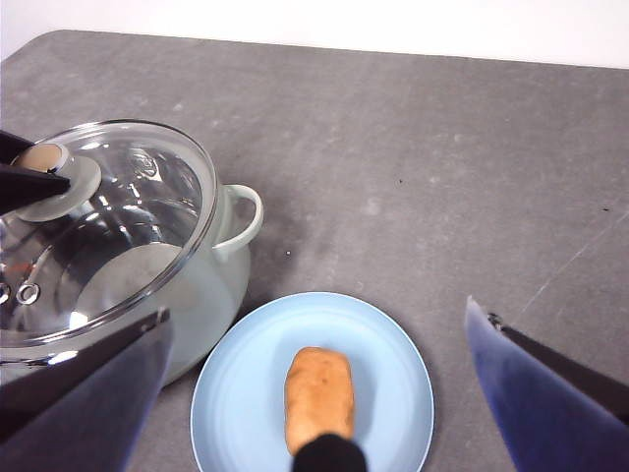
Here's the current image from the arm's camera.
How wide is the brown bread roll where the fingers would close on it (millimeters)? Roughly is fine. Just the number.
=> 52
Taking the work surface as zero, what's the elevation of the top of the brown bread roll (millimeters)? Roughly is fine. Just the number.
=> 60
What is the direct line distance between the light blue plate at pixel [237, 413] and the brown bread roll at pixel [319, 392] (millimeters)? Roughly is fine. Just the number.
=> 93
